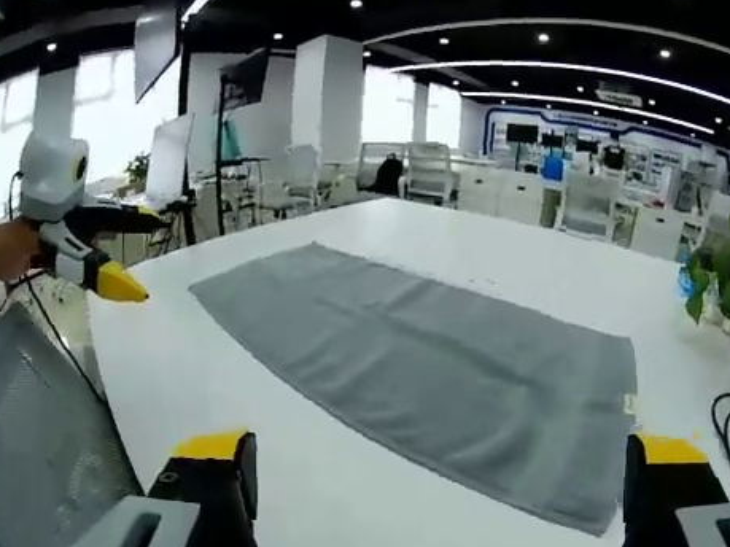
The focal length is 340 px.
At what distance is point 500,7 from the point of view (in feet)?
9.218

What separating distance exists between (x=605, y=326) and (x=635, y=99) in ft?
21.525

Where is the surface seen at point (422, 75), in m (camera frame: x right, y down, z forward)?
(0.987, -4.083, 6.008)

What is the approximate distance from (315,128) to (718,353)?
15.679 feet

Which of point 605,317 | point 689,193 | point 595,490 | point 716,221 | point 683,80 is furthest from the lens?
point 683,80

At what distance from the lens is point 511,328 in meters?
0.445

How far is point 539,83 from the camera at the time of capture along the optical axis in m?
5.420

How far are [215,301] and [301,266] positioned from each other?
0.663ft

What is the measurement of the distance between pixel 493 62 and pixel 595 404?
592.7cm

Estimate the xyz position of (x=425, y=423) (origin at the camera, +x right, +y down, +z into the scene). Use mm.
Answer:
(53, 143, 295)

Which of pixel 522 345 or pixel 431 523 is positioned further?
pixel 522 345

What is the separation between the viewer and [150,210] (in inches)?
13.56

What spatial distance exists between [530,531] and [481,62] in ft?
20.462

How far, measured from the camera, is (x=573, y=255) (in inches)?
29.64

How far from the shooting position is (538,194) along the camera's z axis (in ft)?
7.929

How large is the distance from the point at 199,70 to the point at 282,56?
1410mm

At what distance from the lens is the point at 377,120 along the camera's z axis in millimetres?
5762

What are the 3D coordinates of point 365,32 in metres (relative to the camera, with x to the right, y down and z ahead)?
(-0.195, -3.623, 4.155)

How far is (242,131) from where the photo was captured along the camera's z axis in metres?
4.521

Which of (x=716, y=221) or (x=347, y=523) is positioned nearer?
(x=347, y=523)

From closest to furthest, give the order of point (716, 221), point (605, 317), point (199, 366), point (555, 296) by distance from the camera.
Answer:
point (199, 366)
point (605, 317)
point (555, 296)
point (716, 221)

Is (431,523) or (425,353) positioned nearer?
(431,523)

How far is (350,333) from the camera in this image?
1.472 ft
